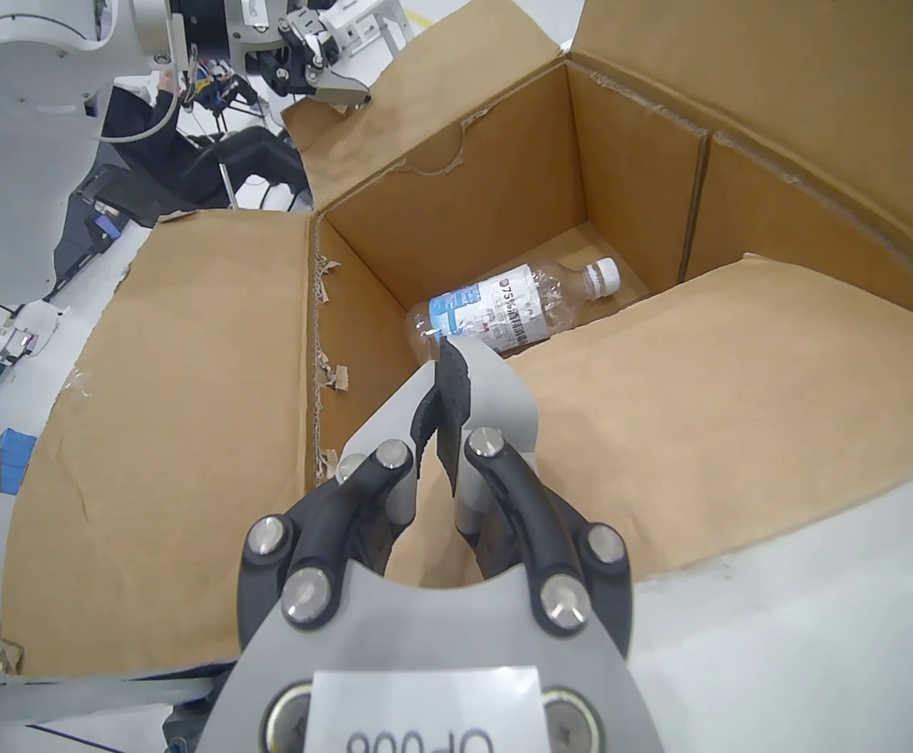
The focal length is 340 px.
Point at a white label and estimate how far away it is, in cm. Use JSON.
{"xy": [467, 709], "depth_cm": 4.5}
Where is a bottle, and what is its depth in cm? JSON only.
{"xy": [533, 301], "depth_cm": 26.7}
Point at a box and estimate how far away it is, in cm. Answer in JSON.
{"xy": [682, 142], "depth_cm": 15.6}
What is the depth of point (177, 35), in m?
0.220
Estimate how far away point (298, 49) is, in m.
0.259
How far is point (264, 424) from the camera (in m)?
0.164
